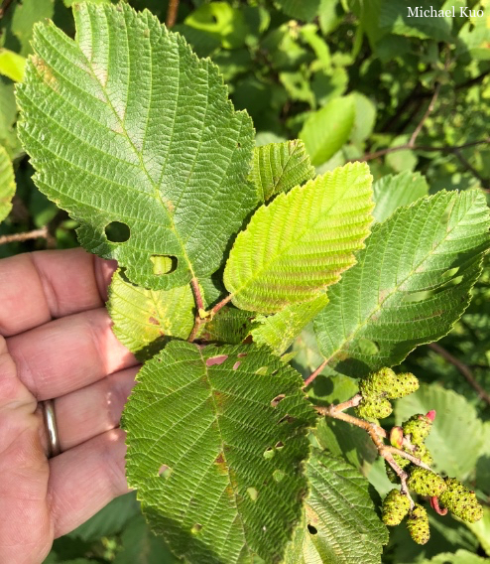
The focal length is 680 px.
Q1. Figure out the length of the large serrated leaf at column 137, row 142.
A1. ~92 mm

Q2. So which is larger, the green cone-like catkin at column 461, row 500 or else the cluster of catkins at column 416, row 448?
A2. The cluster of catkins

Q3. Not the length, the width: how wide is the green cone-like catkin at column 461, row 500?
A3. ~10 mm

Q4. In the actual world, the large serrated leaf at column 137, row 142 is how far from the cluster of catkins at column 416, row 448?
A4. ~132 mm

